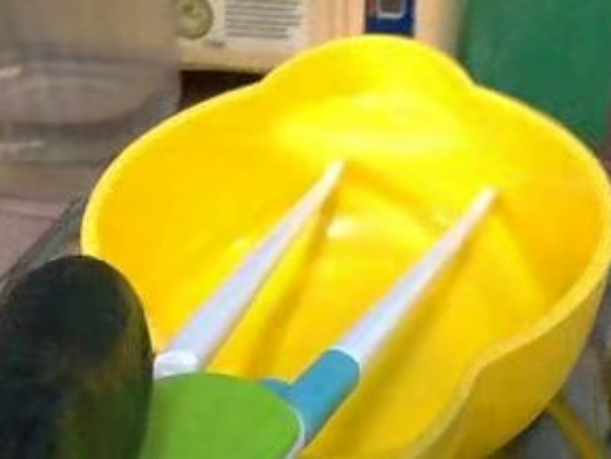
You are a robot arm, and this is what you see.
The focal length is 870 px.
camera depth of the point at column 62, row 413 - 0.071 metres
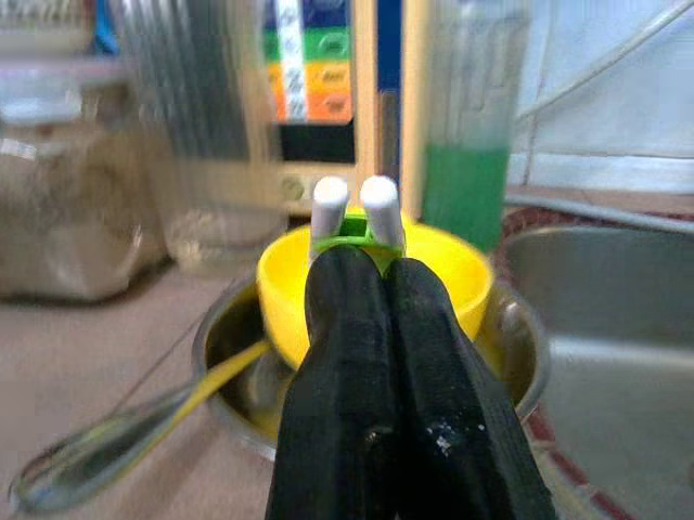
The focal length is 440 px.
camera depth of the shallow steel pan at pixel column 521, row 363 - 0.200 metres
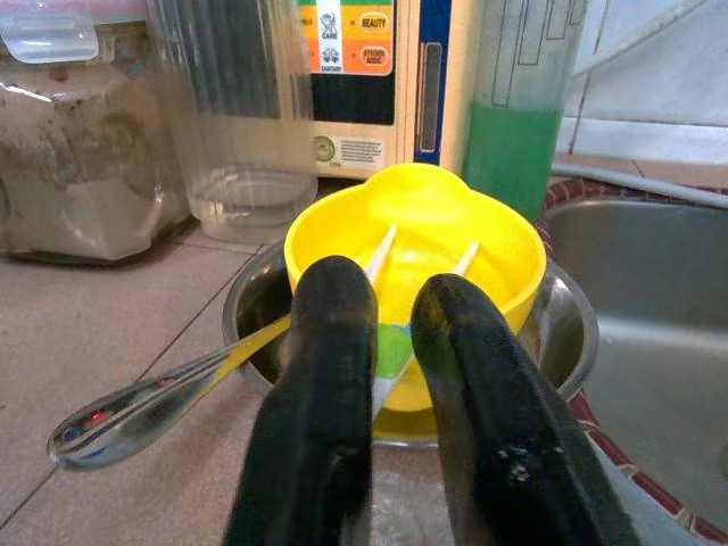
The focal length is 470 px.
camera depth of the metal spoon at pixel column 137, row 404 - 0.134 metres
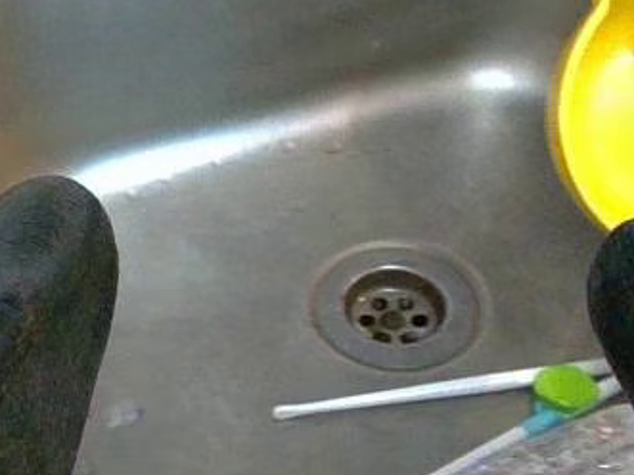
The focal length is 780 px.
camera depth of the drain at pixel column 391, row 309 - 0.383 metres
